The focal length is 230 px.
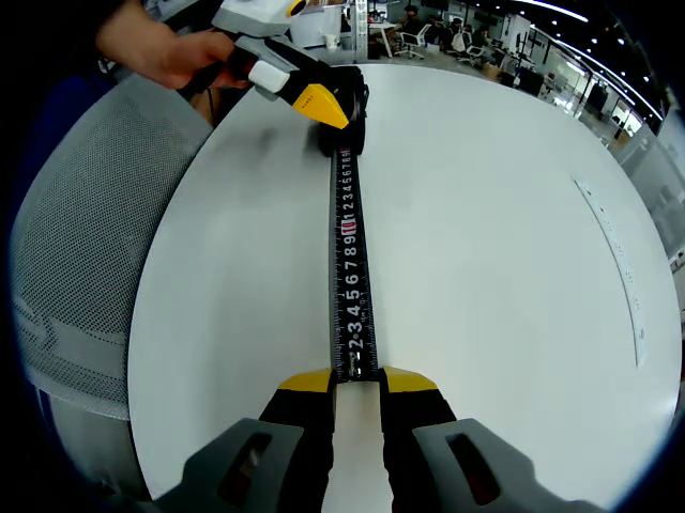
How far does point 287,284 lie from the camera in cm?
15.6

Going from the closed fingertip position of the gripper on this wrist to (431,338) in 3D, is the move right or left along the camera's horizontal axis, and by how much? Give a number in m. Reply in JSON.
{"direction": "right", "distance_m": 0.048}

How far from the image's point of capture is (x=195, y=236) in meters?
0.182

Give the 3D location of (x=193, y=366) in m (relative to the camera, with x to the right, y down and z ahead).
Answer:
(-0.120, 0.079, 0.129)

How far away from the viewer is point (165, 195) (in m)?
0.227

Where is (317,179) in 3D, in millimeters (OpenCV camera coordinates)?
(-31, -78, 203)

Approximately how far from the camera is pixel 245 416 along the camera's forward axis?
114 mm

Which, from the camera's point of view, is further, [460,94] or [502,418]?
[460,94]

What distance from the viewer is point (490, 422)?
0.339ft

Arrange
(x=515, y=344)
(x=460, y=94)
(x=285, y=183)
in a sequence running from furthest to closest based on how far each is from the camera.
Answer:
(x=460, y=94) > (x=285, y=183) > (x=515, y=344)

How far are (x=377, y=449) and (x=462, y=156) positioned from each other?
0.282 m

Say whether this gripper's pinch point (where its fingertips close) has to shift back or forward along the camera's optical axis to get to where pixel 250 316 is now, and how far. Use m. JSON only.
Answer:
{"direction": "forward", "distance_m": 0.021}

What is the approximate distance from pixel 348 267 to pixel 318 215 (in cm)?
6.4

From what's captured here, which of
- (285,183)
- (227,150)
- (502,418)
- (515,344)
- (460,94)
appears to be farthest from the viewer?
(460,94)

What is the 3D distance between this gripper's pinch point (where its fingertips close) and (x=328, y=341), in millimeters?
25

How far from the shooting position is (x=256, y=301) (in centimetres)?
15.1

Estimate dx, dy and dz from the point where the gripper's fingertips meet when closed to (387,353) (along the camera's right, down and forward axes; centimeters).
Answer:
(1.9, -0.5, 0.7)

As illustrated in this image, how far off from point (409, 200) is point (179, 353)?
23.2 centimetres

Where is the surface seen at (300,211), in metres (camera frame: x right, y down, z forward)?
(-0.043, -0.043, 0.186)

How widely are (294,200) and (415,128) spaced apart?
0.588 ft

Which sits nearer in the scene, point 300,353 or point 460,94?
point 300,353

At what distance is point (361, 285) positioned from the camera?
13.5 centimetres

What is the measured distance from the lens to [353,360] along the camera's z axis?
114 mm

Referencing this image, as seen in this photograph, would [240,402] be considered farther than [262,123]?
No

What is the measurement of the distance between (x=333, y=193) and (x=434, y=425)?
0.548ft

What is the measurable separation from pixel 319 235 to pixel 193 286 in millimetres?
117

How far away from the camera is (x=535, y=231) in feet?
0.553
